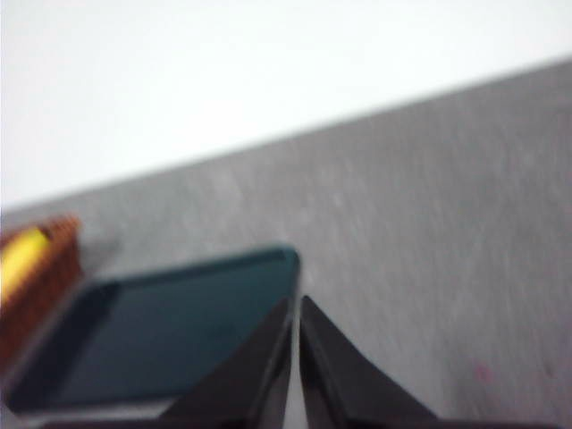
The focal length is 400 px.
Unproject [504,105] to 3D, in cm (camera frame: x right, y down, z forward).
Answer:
(30.0, -15.4, 57.5)

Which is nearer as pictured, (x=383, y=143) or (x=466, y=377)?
(x=466, y=377)

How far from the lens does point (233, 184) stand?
63.2 centimetres

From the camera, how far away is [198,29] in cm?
66.3

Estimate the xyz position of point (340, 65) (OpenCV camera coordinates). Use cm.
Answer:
(7.9, -24.4, 66.7)

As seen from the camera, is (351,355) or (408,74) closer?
(351,355)

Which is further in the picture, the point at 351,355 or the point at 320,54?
the point at 320,54

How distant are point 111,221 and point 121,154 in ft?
0.641

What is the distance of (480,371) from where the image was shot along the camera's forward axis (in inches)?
9.97

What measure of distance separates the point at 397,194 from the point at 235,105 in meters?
0.382

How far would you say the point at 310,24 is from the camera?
641mm

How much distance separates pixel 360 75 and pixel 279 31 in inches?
5.91

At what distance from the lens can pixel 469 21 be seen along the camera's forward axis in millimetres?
614

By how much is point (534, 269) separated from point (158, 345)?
1.040ft

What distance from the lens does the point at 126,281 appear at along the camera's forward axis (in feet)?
1.542

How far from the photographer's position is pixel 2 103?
0.769 metres

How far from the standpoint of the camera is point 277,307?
11.5 centimetres
